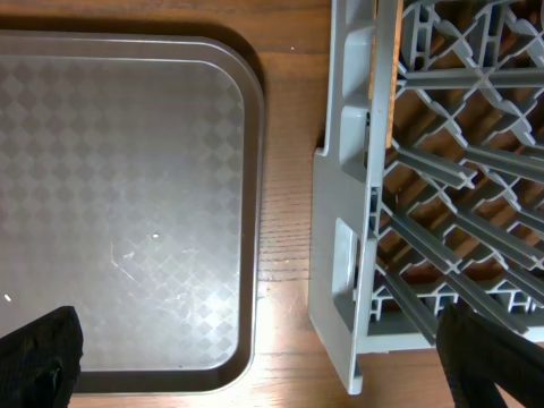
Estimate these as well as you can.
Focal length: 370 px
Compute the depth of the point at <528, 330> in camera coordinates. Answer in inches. The depth is 12.7 in.
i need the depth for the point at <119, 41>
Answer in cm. Somewhere near 24.8 cm.
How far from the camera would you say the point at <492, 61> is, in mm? About 263 mm from the camera.
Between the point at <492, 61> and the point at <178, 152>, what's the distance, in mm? Just about 233 mm.
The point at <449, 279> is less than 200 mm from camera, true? no
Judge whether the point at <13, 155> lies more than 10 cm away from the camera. yes
